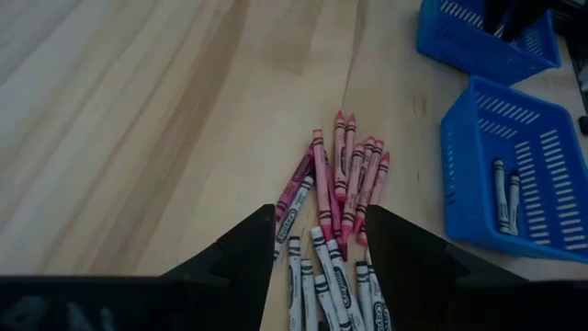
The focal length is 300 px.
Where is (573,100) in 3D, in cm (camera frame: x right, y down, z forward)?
(37.7, -9.2, 40.0)

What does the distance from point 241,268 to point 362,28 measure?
1.163ft

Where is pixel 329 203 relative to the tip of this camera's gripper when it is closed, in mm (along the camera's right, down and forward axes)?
(17, 9, 130)

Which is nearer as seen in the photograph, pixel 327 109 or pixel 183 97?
pixel 183 97

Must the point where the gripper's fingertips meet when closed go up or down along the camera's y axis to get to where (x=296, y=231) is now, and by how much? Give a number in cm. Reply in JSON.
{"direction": "down", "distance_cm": 2.9}

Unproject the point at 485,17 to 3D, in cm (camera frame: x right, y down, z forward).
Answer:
(21.3, -17.0, 33.0)

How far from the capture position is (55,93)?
8.92 inches

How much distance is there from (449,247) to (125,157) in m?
0.223

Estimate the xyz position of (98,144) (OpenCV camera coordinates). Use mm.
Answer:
(-146, -17, 219)

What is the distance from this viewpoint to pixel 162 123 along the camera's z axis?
0.238m

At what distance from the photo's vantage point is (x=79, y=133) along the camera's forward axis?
21.9 centimetres

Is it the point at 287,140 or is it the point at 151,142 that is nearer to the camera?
the point at 151,142

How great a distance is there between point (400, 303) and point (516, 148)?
1.063 feet

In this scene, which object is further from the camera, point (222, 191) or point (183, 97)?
point (183, 97)

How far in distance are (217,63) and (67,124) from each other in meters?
0.130

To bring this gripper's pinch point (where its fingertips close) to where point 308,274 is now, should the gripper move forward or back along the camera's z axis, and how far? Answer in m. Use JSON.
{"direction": "forward", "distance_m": 0.102}

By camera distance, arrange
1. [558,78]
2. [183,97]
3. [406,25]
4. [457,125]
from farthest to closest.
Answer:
1. [558,78]
2. [406,25]
3. [457,125]
4. [183,97]

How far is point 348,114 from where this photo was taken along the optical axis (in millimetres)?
291

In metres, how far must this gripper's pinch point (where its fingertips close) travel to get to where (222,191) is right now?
0.136

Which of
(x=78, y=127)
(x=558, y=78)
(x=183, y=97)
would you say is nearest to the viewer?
(x=78, y=127)

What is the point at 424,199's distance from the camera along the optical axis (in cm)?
27.2

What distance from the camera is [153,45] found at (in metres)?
0.267

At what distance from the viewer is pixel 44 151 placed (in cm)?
20.8

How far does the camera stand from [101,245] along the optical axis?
0.193 m

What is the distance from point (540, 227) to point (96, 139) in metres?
0.387

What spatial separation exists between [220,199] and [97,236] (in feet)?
0.273

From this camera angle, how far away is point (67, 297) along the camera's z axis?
0.034 meters
